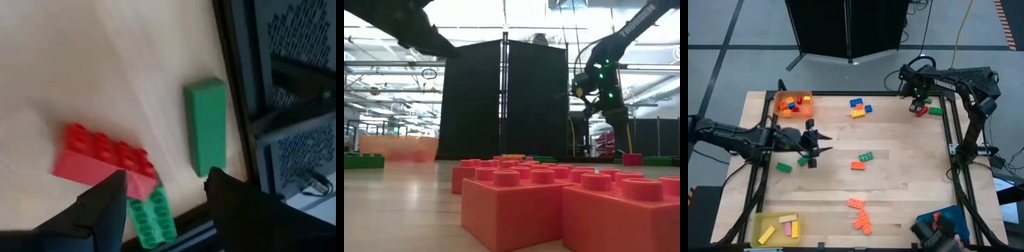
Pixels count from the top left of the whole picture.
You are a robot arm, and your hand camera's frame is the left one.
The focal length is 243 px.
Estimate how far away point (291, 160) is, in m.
0.197
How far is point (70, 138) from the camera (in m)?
0.137
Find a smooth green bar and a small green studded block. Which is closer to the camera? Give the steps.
Smooth green bar: pixel (206, 125), depth ≈ 16.5 cm
Small green studded block: pixel (152, 215), depth ≈ 19.0 cm
Comparison: 16.5 < 19.0
Closer to the camera: smooth green bar
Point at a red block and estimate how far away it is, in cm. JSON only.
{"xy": [101, 156], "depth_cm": 14.0}
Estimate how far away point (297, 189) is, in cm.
22.0
